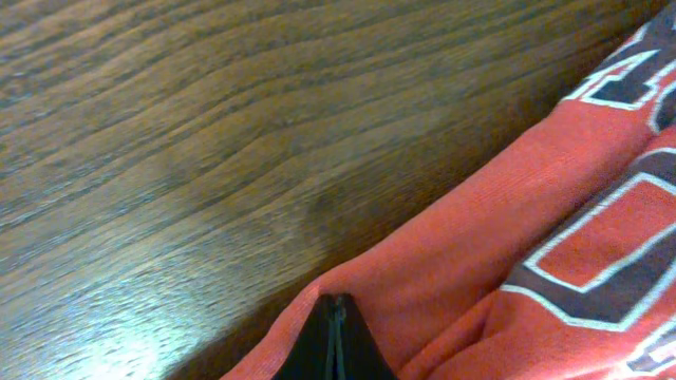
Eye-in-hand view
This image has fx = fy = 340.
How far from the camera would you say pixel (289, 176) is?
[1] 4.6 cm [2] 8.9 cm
2

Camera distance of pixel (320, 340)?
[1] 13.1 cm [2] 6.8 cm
2

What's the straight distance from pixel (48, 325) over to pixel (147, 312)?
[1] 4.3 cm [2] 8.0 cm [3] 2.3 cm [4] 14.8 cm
3

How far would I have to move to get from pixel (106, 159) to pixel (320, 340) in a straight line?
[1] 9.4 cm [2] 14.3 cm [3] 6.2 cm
3

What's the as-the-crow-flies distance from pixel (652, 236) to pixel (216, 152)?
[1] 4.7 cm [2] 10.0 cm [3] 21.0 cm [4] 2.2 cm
2

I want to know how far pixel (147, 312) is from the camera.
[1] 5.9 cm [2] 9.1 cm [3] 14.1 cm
2

